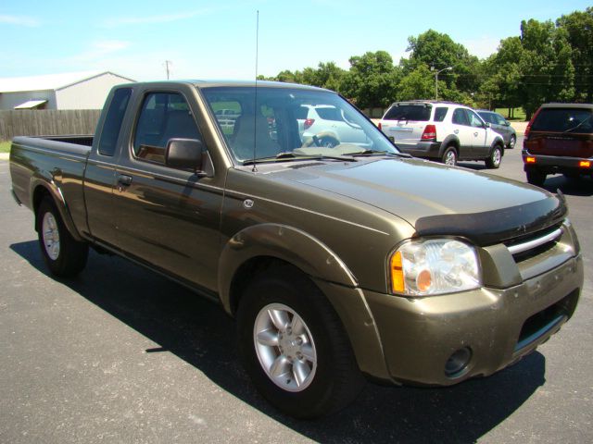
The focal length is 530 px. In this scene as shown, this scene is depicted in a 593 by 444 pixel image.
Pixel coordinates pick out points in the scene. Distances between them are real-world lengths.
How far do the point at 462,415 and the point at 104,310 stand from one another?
303 centimetres

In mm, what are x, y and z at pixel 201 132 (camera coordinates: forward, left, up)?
(3416, 612, 577)

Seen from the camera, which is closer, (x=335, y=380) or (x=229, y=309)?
(x=335, y=380)

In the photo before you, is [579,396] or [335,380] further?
[579,396]

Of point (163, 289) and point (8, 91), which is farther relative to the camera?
point (8, 91)

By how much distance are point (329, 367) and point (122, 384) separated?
1447 millimetres

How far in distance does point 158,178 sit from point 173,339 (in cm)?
122

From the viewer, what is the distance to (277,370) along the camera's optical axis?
9.59ft

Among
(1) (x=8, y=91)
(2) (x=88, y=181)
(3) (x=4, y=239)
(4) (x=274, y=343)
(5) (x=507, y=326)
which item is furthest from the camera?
(1) (x=8, y=91)

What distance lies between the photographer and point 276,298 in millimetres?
2811

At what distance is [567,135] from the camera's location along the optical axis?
10773 mm

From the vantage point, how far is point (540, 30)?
78375mm

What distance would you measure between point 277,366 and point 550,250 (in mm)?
1662

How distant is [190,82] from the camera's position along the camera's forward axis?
3.69 m

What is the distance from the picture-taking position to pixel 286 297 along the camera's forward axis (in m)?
2.74

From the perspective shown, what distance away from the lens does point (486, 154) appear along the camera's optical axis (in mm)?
16344

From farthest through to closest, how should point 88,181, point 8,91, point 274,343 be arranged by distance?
1. point 8,91
2. point 88,181
3. point 274,343

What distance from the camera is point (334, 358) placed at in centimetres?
256

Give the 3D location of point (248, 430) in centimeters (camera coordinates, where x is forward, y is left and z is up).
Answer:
(281, 25, -111)

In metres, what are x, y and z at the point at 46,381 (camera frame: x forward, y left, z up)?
(3.32, 1.57, -1.00)

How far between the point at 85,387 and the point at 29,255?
11.5ft

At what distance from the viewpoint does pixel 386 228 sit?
2.41 metres

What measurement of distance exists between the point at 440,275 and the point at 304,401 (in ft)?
3.29
